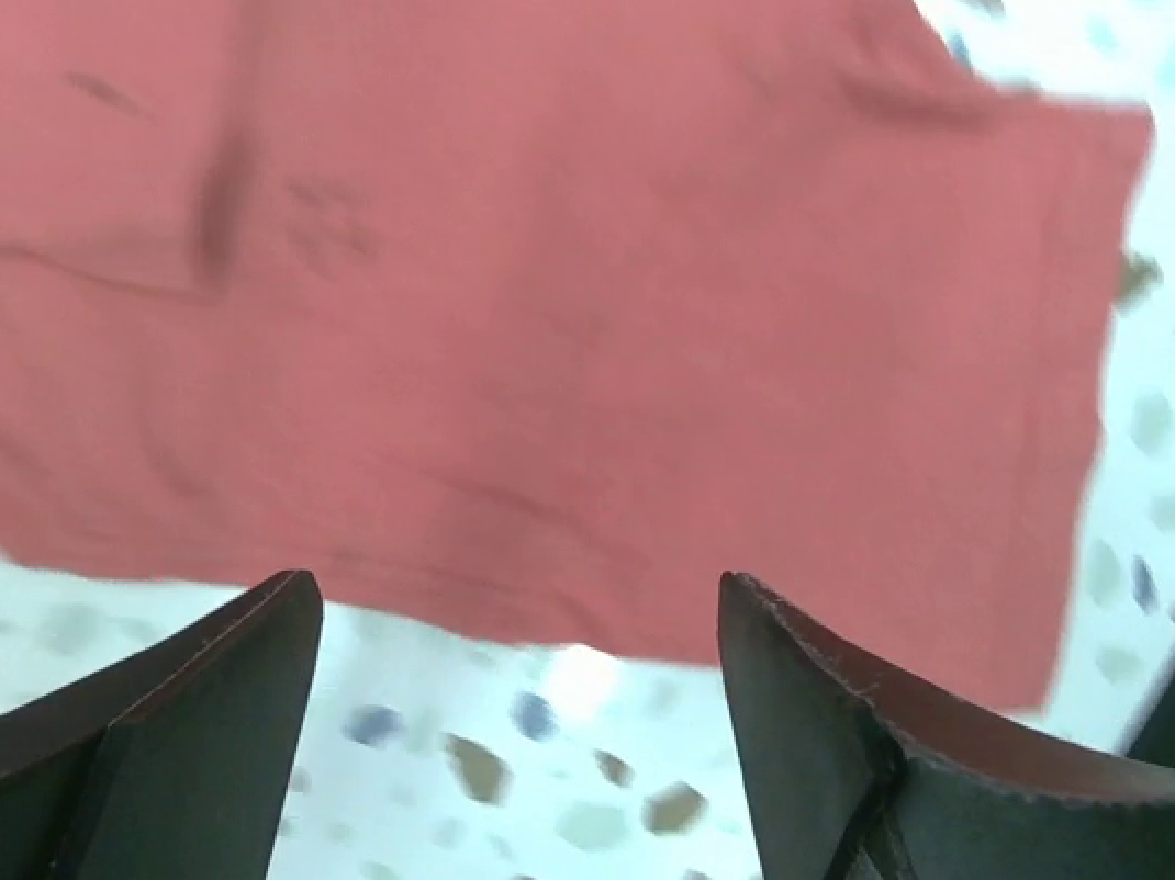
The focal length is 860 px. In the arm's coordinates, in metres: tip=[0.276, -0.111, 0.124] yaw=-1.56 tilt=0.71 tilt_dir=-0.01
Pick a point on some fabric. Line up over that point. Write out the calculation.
Fabric: pixel (648, 275)
Going straight down, the gripper lands at: (524, 477)
Gap right in the picture ≈ 0.037 m
Gap up in the picture ≈ 0.062 m
Picture right, in the arm's axes = (cos(yaw), sin(yaw)) = (cos(-1.56), sin(-1.56)) = (0.011, -1.000)
Picture up, in the arm's axes = (-sin(yaw), cos(yaw)) = (1.000, 0.011)
Move = gap right × picture right + gap up × picture up = 0.037 × (0.011, -1.000) + 0.062 × (1.000, 0.011) = (0.062, -0.036) m
New position = tip + move = (0.276, -0.111) + (0.062, -0.036) = (0.338, -0.147) m
Length of the move = √(0.062² + (-0.036)²) = 0.072 m
Lined up before the move (within 0.02 m)? 0.072 ≥ 0.02, so no
